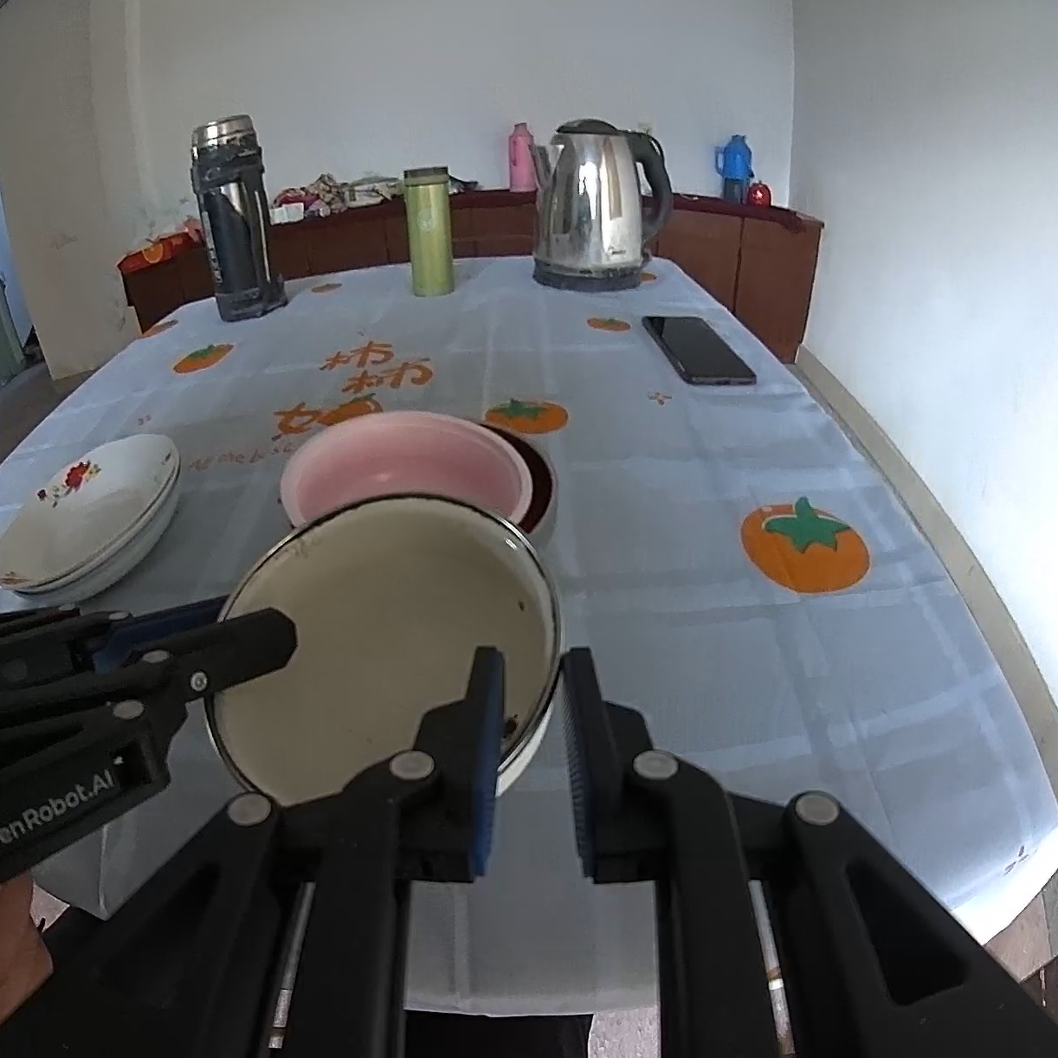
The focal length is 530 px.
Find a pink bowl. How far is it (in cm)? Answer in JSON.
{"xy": [403, 476], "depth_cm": 28.3}
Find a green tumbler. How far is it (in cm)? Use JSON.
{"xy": [429, 228], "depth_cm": 61.3}
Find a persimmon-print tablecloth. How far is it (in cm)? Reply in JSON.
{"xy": [715, 631], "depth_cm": 24.8}
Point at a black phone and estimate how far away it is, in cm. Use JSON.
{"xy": [699, 350], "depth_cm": 49.0}
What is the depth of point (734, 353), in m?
0.486
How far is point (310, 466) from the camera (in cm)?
24.3
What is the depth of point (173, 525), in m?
0.321
